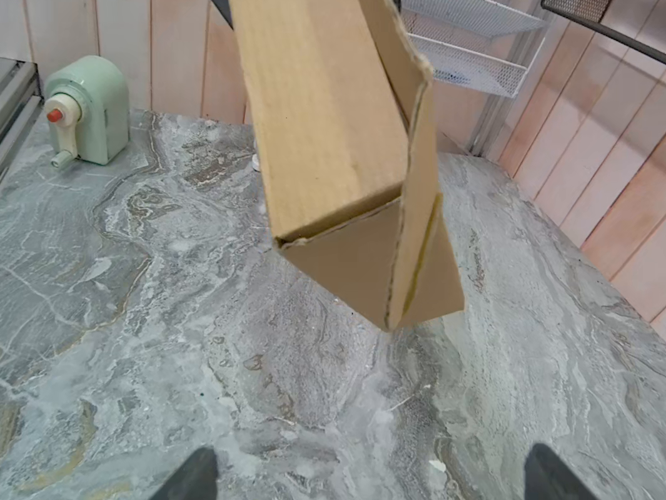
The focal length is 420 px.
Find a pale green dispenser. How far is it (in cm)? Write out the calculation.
Position in the image: (87, 102)
Opposite edges: (45, 114), (129, 107)
Span in the image = sqrt((129 - 45)^2 + (114 - 107)^2) = 84 px
Actual span: about 8.2 cm
Distance from the camera = focal length * actual span / span in the image = 420 * 8.2 / 84 = 41.0 cm
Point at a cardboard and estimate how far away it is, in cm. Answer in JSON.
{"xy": [338, 76], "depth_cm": 13.5}
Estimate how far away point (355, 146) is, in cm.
12.3
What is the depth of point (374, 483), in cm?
28.7
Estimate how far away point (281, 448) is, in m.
0.287
